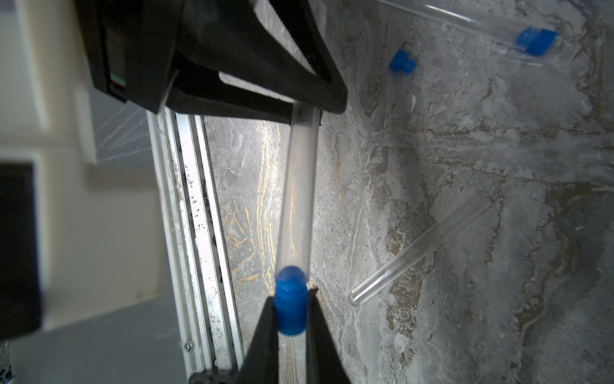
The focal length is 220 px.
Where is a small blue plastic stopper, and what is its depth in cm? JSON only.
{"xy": [291, 316], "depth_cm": 8.3}
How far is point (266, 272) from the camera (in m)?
0.25
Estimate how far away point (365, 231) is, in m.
0.22
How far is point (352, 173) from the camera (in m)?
0.22
